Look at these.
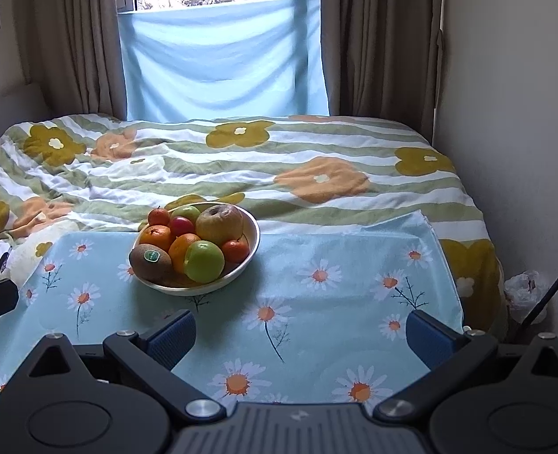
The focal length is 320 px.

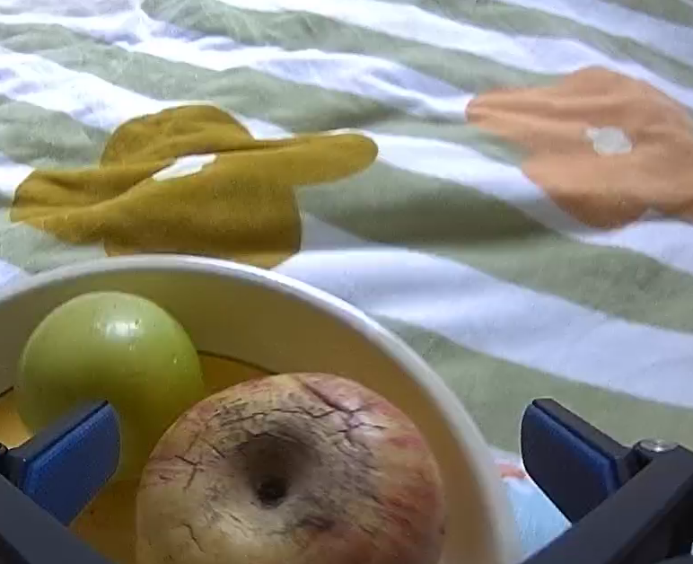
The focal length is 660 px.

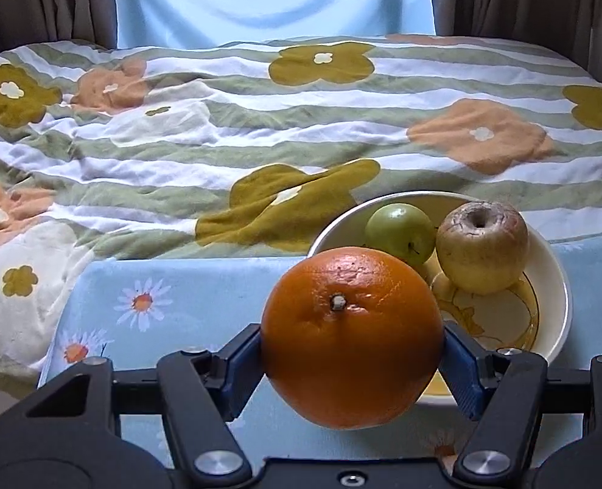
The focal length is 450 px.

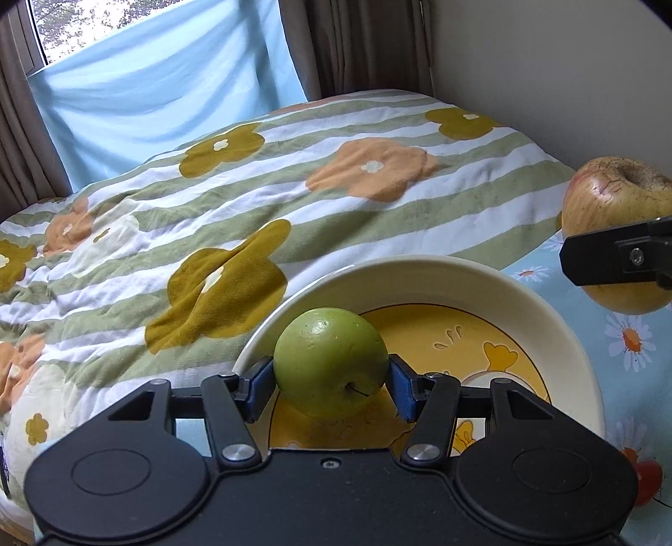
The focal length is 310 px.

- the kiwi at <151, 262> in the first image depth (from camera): 0.42m.
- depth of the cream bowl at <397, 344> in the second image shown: 0.20m.
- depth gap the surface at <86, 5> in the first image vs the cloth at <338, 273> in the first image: 0.71m.
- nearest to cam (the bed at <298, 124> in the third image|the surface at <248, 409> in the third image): The surface at <248, 409> in the third image.
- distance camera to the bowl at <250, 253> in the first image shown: 0.46m.
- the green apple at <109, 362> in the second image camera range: 0.17m.
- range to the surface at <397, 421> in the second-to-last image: 0.28m.
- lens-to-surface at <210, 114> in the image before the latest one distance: 0.97m.
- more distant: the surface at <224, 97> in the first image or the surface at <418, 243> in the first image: The surface at <224, 97> in the first image.
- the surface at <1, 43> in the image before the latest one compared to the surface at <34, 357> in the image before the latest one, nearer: The surface at <34, 357> in the image before the latest one.
